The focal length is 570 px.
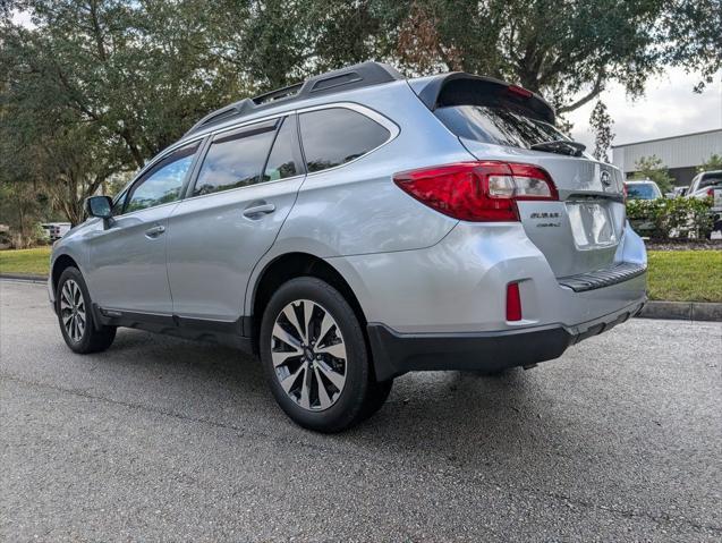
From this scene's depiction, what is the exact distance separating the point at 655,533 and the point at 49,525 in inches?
94.3

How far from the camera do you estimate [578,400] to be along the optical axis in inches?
143

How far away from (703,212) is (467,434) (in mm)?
10656

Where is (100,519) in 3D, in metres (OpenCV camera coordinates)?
(-1.08, 1.03, 2.36)

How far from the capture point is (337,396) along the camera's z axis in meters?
3.04

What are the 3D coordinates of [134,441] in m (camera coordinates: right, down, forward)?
(-1.25, 0.94, 3.15)

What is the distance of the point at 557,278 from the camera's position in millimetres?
2691

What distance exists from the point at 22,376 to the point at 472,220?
3.95 m

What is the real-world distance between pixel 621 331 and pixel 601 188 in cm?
280

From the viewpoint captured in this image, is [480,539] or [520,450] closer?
[480,539]

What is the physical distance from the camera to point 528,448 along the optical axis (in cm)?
295

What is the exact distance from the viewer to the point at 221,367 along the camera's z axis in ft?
15.3

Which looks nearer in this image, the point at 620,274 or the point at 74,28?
the point at 620,274

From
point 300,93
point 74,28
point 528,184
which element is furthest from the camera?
point 74,28

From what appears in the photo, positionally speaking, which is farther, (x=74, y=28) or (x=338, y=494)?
(x=74, y=28)

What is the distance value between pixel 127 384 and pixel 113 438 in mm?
1125

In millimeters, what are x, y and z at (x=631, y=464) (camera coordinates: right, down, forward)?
(1302, 926, 2748)

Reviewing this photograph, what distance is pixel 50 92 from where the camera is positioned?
1438 cm

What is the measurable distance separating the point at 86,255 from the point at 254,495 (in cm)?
335

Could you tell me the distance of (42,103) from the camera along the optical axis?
14.5m

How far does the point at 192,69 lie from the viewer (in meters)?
14.8

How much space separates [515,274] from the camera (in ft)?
8.18

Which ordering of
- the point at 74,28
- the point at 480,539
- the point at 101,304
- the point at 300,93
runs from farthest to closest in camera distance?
the point at 74,28, the point at 101,304, the point at 300,93, the point at 480,539
